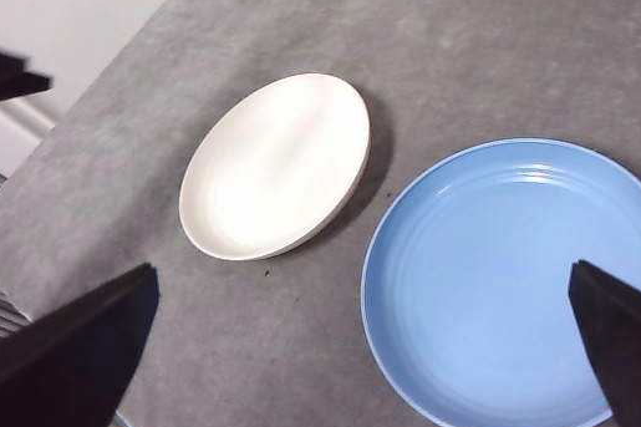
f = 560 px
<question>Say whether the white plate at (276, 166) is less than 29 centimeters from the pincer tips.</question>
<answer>No.</answer>
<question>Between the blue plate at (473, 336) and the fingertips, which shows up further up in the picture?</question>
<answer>The fingertips.</answer>
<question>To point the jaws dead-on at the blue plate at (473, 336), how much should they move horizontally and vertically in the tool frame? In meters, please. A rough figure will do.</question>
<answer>Right 0.07 meters; down 0.17 meters.</answer>
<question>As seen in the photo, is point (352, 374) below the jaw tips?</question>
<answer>Yes.</answer>
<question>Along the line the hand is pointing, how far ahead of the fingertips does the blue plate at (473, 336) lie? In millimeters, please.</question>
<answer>186 millimeters.</answer>
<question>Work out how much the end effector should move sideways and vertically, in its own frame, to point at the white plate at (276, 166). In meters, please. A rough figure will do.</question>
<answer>Left 0.08 meters; down 0.14 meters.</answer>
